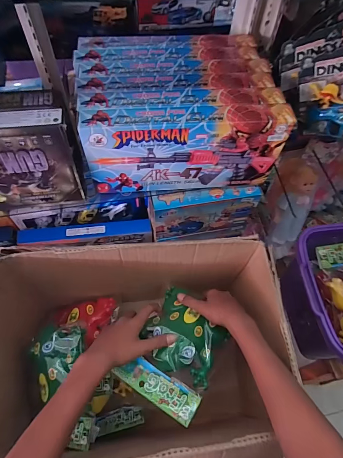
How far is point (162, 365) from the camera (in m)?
0.49
